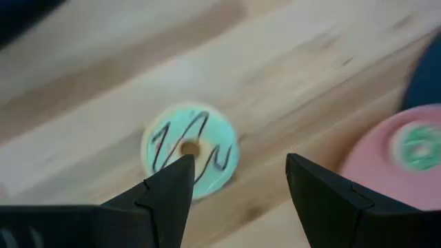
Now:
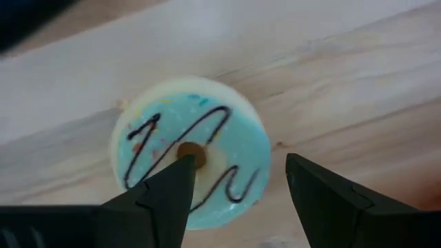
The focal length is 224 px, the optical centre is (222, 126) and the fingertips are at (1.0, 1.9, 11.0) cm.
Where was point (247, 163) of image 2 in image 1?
[223, 144]
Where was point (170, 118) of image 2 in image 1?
[175, 125]
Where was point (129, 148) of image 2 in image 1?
[153, 147]
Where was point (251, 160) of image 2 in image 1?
[224, 142]
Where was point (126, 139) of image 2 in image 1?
[151, 142]
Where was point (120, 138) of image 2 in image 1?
[147, 142]
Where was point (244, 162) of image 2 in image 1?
[221, 144]
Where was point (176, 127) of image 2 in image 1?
[179, 129]
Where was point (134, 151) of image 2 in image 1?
[157, 148]
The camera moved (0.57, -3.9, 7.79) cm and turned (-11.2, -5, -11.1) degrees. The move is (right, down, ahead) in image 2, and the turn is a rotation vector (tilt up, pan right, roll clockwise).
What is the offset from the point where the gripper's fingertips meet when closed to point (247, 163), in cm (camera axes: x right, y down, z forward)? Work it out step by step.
In image 1: (223, 144)
Lens distortion: small
With the camera's turn undone = (223, 144) rotated by (11.2, 5, 11.1) degrees = (243, 102)
Shift in y = 102 - 163 = -61 px
Pixels from centre = 102 - 126 = -24 px
Depth = (focal length * move down - pixels from centre * move ahead) / shift = (224 * (-3.9) - (-24) * 7.79) / (-61) = (-873.6 - (-186.96)) / (-61) = -686.64 / (-61) = 11.3 cm
Right of the camera = (x - centre x) * depth / focal length = (247 - 222) * 11.3 / 224 = 1.3 cm
Down from the camera = (y - centre y) * depth / focal length = (163 - 126) * 11.3 / 224 = 1.9 cm
Offset = (right, down, depth) - fingertips = (1.3, 1.9, 11.3) - (1.0, 1.9, 11.0) = (0.3, 0.0, 0.3) cm
Is that point where the fingertips would close? yes
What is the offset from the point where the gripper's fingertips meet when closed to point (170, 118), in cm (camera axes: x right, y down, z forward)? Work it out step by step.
In image 1: (175, 125)
Lens distortion: small
With the camera's turn undone = (175, 125) rotated by (11.2, 5, 11.1) degrees = (200, 74)
Shift in y = 74 - 118 = -44 px
Pixels from centre = 74 - 126 = -52 px
Depth = (focal length * move down - pixels from centre * move ahead) / shift = (224 * (-3.9) - (-52) * 7.79) / (-44) = (-873.6 - (-405.08)) / (-44) = -468.52 / (-44) = 10.6 cm
Right of the camera = (x - centre x) * depth / focal length = (170 - 222) * 10.6 / 224 = -2.5 cm
Down from the camera = (y - centre y) * depth / focal length = (118 - 126) * 10.6 / 224 = -0.4 cm
Offset = (right, down, depth) - fingertips = (-2.5, -0.4, 10.6) - (1.0, 1.9, 11.0) = (-3.5, -2.3, -0.4) cm
Is that point where the fingertips would close? no
